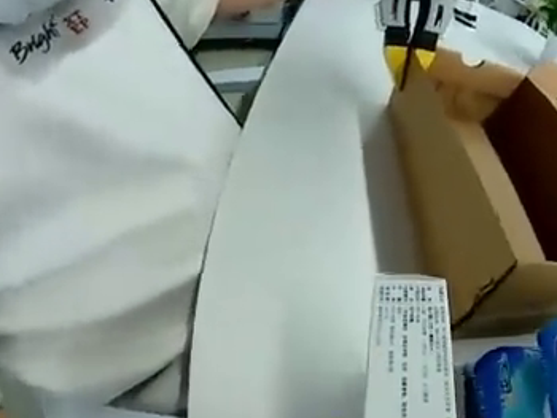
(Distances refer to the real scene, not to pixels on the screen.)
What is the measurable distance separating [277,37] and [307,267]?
2.370 metres

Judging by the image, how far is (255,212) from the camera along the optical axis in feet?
0.842

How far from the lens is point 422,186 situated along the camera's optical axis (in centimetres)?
24.3

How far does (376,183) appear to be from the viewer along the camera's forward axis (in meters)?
0.280

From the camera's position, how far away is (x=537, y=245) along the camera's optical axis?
0.235 metres

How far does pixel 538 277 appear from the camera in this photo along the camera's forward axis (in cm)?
11.9

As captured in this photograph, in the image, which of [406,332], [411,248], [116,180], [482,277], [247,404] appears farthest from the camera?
[411,248]

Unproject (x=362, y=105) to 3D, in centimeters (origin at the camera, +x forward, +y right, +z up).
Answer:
(37.2, 8.9, 12.3)

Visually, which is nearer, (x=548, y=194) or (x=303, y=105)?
(x=548, y=194)

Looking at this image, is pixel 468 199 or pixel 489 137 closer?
pixel 468 199

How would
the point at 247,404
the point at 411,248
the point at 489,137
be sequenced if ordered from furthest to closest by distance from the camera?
the point at 489,137, the point at 411,248, the point at 247,404

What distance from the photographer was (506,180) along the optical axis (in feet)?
0.962

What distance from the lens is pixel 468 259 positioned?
0.521 feet

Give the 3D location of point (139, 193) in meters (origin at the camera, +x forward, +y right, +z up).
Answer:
(0.219, -0.098, 0.015)

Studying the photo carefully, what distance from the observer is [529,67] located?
0.639 meters

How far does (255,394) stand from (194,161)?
6.91 inches

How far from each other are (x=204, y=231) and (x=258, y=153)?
9.2 cm

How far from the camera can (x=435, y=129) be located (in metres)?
0.224

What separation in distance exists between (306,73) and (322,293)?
12.56 inches

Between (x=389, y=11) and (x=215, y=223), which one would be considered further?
(x=389, y=11)

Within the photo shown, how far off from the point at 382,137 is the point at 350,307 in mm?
196

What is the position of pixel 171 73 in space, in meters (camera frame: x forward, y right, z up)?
(0.276, -0.105, 0.122)

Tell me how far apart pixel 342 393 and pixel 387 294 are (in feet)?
0.276
